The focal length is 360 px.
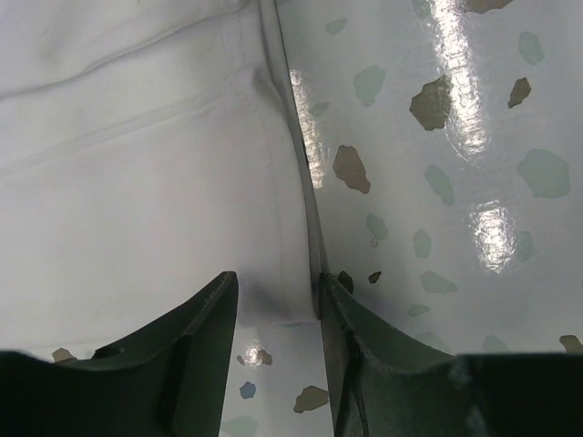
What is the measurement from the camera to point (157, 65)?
6.13 inches

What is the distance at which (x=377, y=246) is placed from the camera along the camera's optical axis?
144 millimetres

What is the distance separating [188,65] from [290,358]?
137mm

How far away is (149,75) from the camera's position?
0.516 ft

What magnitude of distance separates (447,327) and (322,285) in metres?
0.06

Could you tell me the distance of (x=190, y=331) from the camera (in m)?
0.08

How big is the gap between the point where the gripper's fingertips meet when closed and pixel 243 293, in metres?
0.02

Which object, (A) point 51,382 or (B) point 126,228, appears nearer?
(A) point 51,382

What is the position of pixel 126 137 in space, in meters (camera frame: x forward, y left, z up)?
(0.165, 0.080, 0.039)

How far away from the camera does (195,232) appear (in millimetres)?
164

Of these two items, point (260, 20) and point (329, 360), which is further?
point (260, 20)

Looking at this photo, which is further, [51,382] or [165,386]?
[165,386]

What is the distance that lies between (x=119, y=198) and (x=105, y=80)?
5.5 cm

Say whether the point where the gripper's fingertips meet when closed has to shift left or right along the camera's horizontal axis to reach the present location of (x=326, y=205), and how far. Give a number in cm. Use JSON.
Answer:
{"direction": "right", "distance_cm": 2.0}

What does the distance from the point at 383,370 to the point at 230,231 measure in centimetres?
11.8

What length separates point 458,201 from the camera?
134 mm

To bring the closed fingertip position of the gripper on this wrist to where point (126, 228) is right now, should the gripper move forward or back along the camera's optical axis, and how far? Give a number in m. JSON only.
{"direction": "forward", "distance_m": 0.025}

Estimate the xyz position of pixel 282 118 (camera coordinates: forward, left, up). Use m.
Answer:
(0.146, 0.006, 0.042)

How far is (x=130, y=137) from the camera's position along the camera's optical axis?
16.5 cm

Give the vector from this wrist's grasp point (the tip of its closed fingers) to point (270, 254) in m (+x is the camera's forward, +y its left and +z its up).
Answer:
(0.008, 0.004, 0.010)

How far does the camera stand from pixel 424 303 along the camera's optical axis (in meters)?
0.14

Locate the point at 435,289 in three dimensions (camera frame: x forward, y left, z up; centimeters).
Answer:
(14.1, -5.5, -2.7)

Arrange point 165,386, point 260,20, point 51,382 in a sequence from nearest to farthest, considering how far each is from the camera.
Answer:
point 51,382 → point 165,386 → point 260,20

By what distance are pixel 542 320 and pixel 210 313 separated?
122 mm

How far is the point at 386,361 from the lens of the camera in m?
0.06

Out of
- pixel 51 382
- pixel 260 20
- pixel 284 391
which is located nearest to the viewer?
pixel 51 382

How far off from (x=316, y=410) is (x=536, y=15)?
17.8 centimetres
